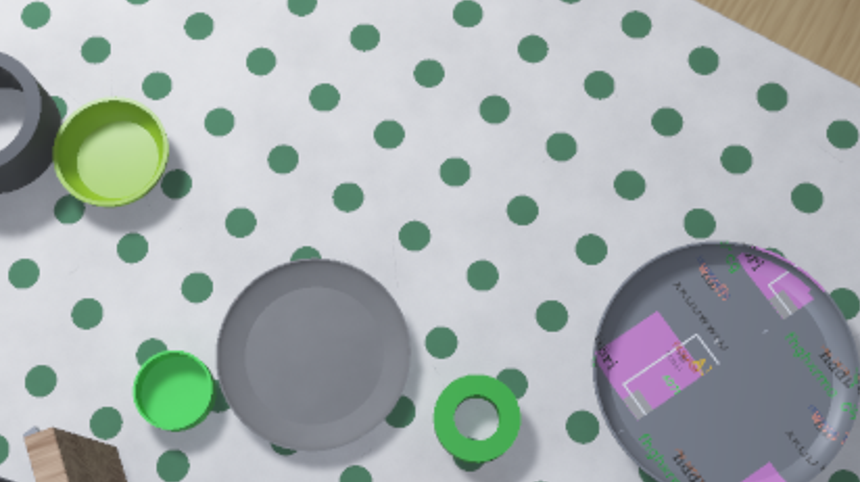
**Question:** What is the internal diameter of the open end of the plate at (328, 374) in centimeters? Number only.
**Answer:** 13.7

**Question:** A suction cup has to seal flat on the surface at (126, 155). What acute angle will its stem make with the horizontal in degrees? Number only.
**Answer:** 90

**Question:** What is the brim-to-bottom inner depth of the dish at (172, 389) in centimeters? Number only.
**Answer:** 1.6

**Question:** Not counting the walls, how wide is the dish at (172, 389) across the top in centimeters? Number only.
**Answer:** 5.3

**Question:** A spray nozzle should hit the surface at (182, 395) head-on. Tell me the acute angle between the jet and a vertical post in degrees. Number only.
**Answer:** 0

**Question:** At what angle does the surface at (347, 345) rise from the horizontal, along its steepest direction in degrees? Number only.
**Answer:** 0

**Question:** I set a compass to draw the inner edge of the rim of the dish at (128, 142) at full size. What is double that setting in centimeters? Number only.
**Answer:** 8.0

